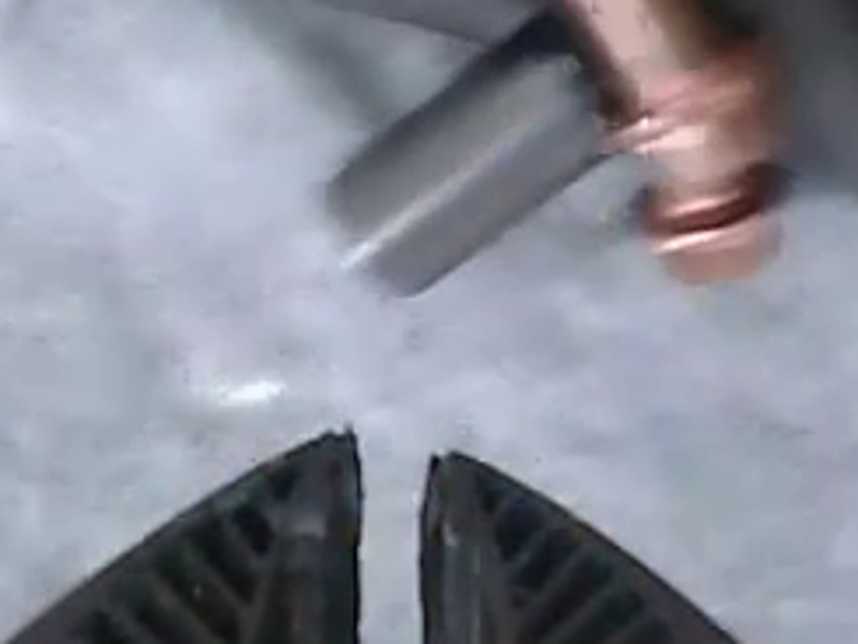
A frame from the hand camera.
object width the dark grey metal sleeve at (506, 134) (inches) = 0.7
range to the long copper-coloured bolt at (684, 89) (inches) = 6.6
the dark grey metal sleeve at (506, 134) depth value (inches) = 6.9
